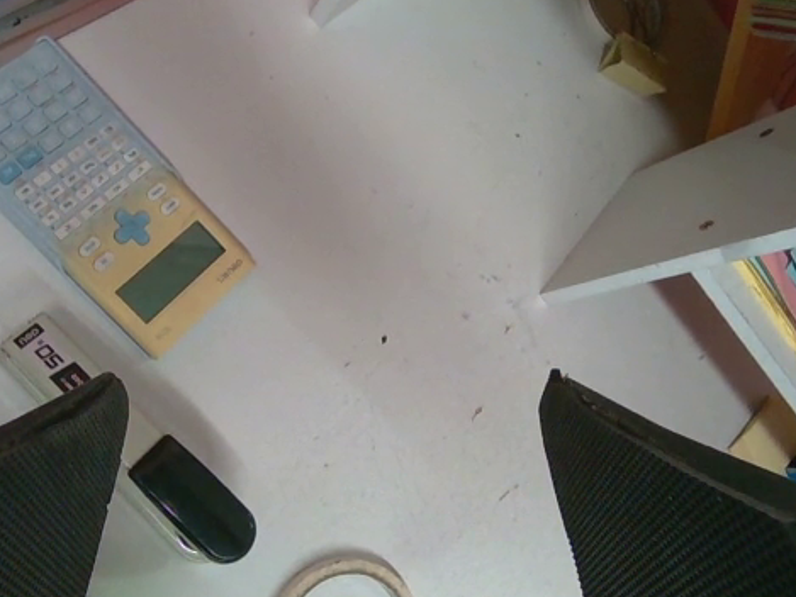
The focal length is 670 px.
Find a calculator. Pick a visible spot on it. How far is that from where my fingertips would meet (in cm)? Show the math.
Where the fingertips would meet: at (331, 390), depth ≈ 14.9 cm
Calculator: at (36, 136), depth ≈ 33.3 cm
Ahead = object depth − fingertip depth = 33.3 − 14.9 = 18.4 cm
Right of the fingertips ≈ -15.1 cm
Down from the fingertips ≈ -10.5 cm
Total distance = √(ahead² + right² + down²) = √(18.4² + (-15.1)² + (-10.5)²) = 26.0 cm
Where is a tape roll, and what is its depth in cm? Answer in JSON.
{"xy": [348, 565], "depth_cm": 37.4}
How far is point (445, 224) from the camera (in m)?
0.448
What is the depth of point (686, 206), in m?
0.415
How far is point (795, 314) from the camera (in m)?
0.372
